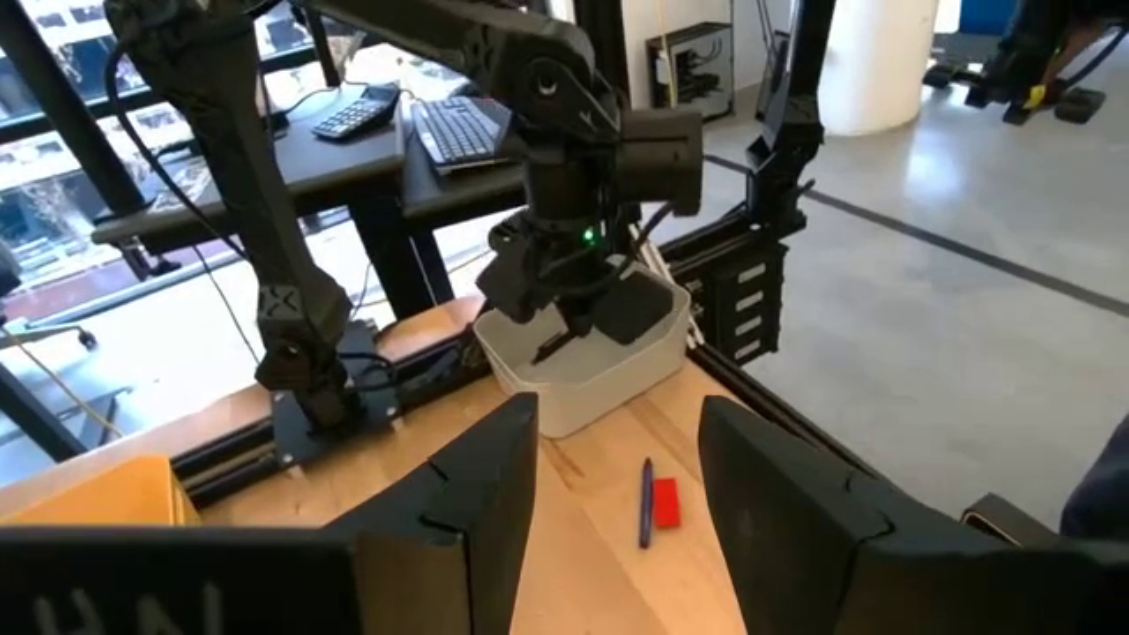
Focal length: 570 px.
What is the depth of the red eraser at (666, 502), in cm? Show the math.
Actual size ≈ 4.1 cm
Opposite edges: (664, 478), (668, 525)
Apparent size = √((668 - 664)² + (525 - 478)²) = 47 px
Distance from the camera = focal length × actual size / apparent size = 570 × 4.1 / 47 = 49.7 cm
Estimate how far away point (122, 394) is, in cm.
214.5
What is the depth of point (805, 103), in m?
0.642
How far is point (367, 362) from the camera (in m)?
0.647
